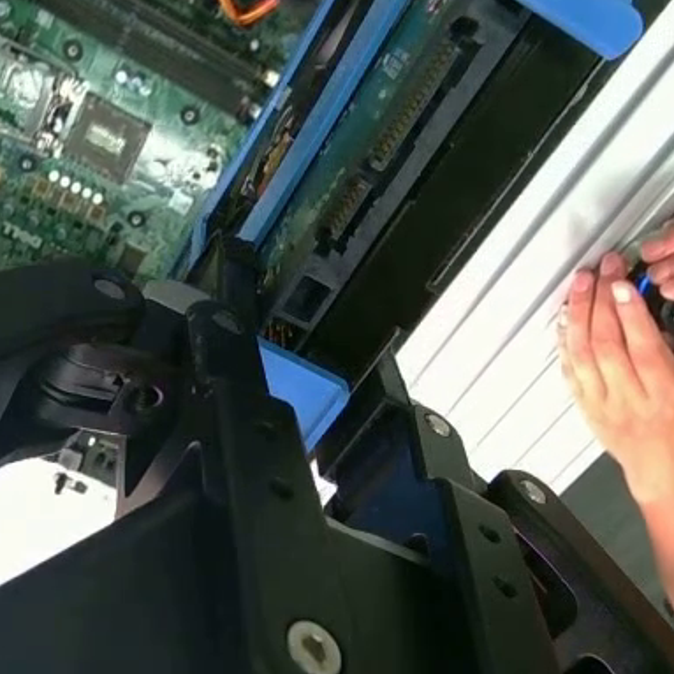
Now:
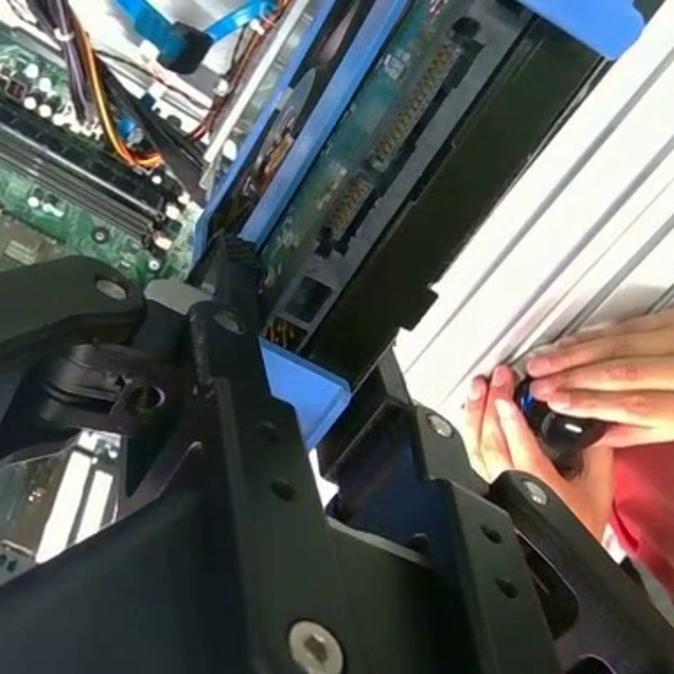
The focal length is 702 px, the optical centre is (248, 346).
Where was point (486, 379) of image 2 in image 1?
[593, 270]
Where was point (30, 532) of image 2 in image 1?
hidden
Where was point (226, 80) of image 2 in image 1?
out of view
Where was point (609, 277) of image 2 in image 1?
out of view
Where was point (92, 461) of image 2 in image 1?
hidden
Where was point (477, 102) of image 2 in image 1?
moved
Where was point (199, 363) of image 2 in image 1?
on the gripper
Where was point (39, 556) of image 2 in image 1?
hidden
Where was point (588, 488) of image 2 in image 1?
out of view
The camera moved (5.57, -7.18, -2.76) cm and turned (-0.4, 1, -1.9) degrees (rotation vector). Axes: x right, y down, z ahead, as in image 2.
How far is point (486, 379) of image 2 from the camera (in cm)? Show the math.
In image 1: (593, 270)
Lens distortion: small
With the camera's turn undone = (593, 270) rotated by (0.4, -1, 1.9) degrees = (581, 277)
Parallax in y = 277 - 379 = -102 px
Pixels from centre = 277 - 346 = -69 px
Depth = (focal length * move down - pixels from centre * move ahead) / parallax = (702 * (-7.18) - (-69) * (-2.76)) / (-102) = (-5040.36 - 190.44) / (-102) = -5230.8 / (-102) = 51.3 cm
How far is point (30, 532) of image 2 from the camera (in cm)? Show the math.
In image 1: hidden, so can't triangulate
Estimated depth: about 44.3 cm
